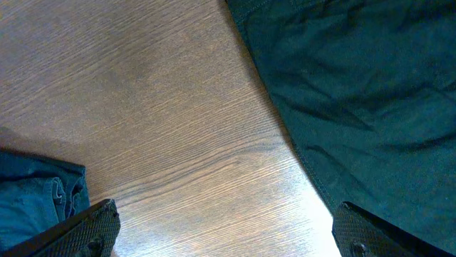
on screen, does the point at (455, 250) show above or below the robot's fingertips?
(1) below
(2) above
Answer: 1
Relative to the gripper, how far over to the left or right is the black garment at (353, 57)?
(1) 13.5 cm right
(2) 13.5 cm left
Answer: 1
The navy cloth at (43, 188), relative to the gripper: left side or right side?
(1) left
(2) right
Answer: 1
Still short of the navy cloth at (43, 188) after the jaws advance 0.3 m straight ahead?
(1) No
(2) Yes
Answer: 1
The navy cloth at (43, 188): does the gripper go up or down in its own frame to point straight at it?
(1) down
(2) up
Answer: 1
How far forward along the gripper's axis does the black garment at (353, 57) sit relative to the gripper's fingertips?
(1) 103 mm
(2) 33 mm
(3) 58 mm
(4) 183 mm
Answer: 4
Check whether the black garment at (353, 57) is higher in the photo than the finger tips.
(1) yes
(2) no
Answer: 1
